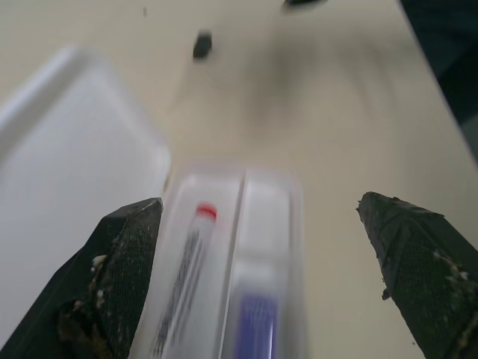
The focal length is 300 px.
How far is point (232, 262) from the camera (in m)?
0.175
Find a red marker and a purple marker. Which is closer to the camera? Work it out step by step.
Red marker: at (187, 250), depth ≈ 16.9 cm
Purple marker: at (258, 330), depth ≈ 14.1 cm
Depths: 14.1 < 16.9
Closer: purple marker
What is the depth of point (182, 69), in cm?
30.6
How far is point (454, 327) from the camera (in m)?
0.061
